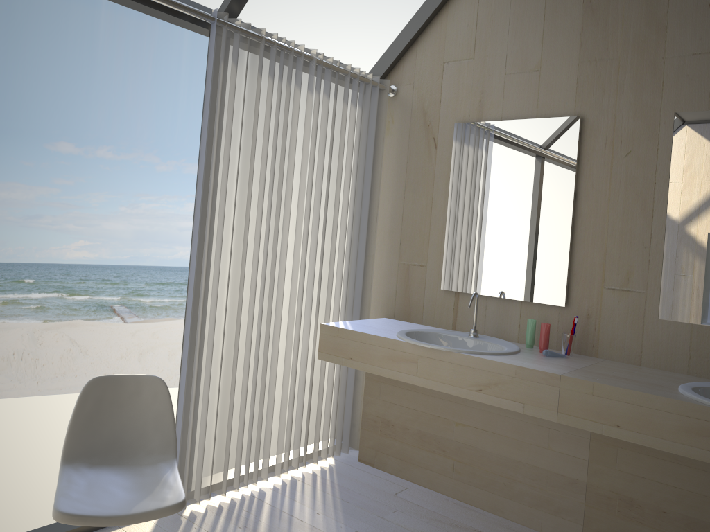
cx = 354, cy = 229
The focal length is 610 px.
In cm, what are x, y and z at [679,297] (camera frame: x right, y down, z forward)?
(132, 28, 251)

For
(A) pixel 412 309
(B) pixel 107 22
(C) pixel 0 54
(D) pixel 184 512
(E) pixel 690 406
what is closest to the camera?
(E) pixel 690 406

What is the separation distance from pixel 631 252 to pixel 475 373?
0.86 m

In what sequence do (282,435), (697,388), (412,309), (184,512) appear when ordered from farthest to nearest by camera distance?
1. (412,309)
2. (282,435)
3. (184,512)
4. (697,388)

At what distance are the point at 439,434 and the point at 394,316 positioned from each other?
677mm

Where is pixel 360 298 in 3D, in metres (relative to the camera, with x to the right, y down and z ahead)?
(0.03, 0.38, 3.35)

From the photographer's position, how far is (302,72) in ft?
9.72

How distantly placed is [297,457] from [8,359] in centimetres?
1030

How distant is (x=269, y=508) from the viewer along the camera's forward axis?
268 centimetres

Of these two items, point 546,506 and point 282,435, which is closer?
point 546,506

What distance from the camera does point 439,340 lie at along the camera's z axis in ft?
9.71

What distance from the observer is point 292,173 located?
2.90 metres

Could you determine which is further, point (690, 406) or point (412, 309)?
point (412, 309)

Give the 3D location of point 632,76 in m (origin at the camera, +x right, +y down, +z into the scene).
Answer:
(1.21, -0.66, 2.67)

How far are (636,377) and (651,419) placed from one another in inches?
11.9

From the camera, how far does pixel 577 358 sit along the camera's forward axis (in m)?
2.64

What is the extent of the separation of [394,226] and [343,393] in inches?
37.6

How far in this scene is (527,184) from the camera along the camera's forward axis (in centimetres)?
292

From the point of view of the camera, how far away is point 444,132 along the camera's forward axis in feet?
10.7

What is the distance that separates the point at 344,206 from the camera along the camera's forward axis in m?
3.22

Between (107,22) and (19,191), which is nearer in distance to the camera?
(19,191)

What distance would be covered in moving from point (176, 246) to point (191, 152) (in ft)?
6.59

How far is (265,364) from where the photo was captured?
2.84m
